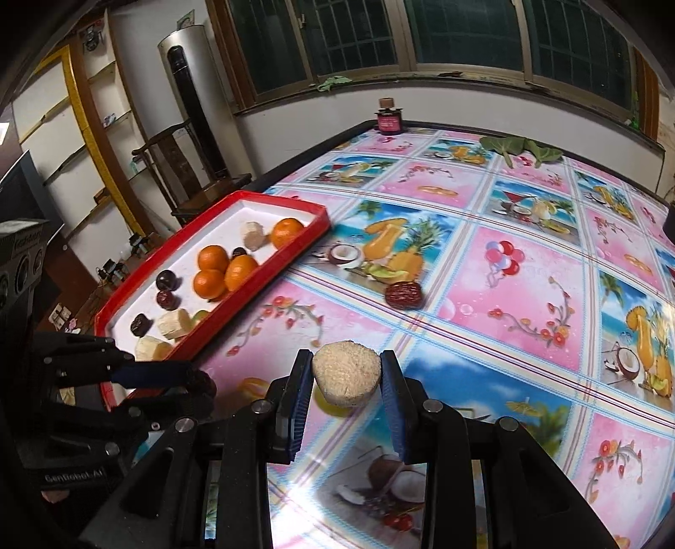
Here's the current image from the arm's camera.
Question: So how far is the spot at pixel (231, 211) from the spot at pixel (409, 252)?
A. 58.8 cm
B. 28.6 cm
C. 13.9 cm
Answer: B

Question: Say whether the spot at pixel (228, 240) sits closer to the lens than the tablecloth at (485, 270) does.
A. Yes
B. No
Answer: B

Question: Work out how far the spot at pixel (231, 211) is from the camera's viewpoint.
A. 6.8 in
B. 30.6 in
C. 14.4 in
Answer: C

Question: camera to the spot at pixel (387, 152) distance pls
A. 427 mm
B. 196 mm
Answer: A

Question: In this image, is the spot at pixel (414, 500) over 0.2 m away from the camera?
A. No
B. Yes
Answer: A

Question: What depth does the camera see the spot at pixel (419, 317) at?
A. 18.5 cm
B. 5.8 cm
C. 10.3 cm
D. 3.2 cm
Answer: A

